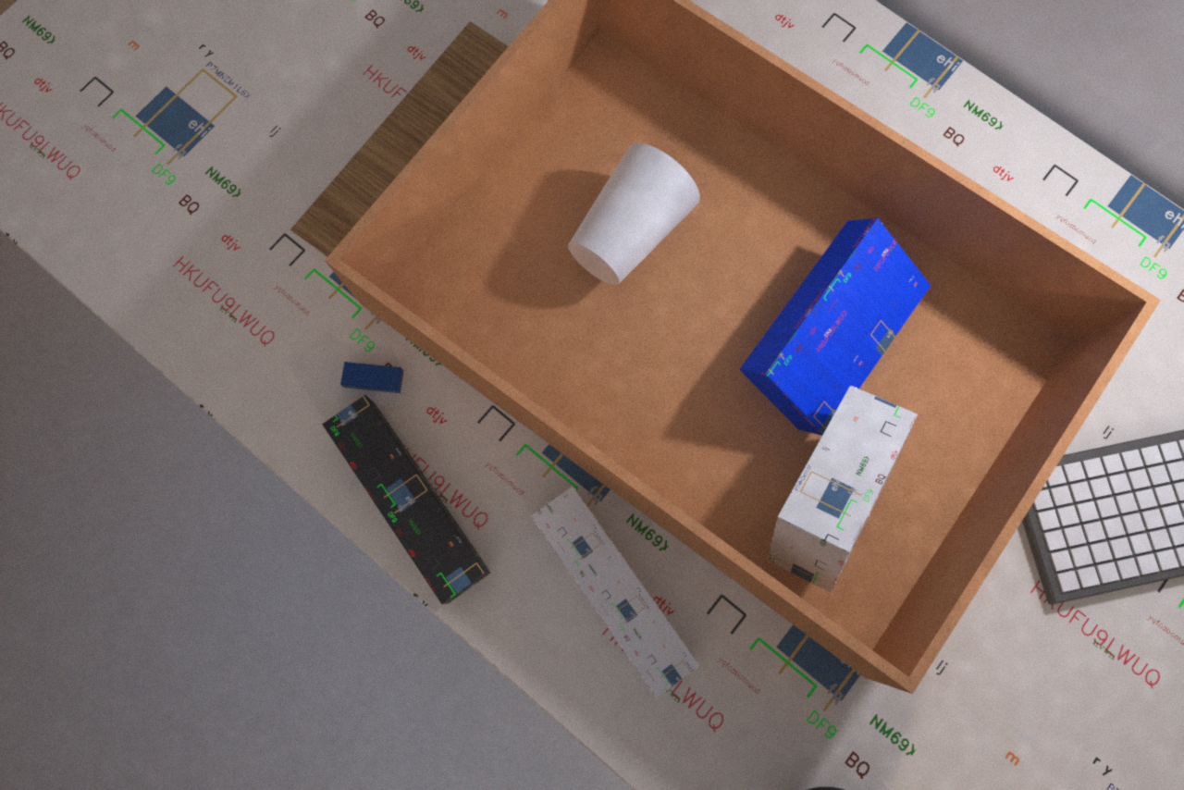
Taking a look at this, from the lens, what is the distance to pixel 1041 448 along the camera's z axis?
733mm

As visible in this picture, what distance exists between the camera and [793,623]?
2.560ft

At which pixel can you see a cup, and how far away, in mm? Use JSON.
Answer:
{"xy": [633, 213], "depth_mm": 794}

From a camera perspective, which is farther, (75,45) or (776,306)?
(75,45)

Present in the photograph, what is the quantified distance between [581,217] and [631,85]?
0.160 meters

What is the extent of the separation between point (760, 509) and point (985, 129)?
472mm

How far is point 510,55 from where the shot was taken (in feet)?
2.584

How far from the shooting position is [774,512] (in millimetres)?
811

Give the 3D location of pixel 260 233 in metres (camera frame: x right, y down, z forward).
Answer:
(-0.341, -0.166, 0.879)

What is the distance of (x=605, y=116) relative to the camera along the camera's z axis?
903 mm

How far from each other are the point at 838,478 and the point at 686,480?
0.160m

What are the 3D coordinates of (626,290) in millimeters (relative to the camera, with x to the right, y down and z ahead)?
(35, -106, 861)

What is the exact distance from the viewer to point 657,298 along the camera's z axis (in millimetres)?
859

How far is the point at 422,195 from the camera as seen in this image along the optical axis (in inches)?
31.74

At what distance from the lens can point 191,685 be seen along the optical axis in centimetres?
167.0

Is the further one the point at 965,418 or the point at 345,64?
the point at 345,64

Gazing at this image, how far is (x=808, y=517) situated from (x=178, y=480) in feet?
4.862
